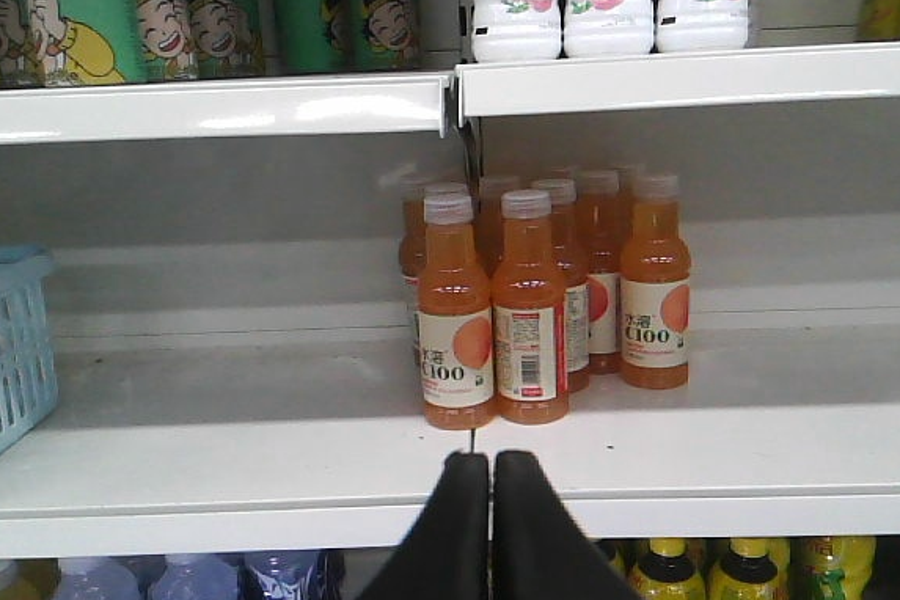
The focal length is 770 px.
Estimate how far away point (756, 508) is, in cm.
55.0
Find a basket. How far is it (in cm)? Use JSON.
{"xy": [19, 347], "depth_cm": 67.5}
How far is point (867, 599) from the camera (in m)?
0.861
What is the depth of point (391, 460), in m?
0.621
